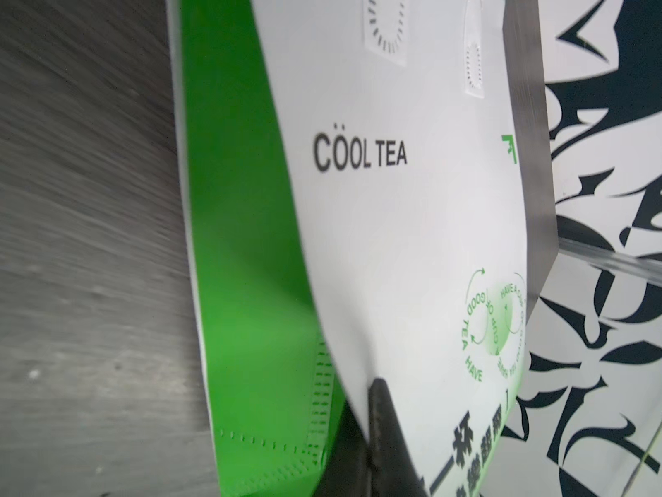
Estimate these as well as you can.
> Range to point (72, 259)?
roughly 11.3 centimeters
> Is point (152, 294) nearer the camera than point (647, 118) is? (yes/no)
yes
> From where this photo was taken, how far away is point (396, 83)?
roughly 9.9 centimeters
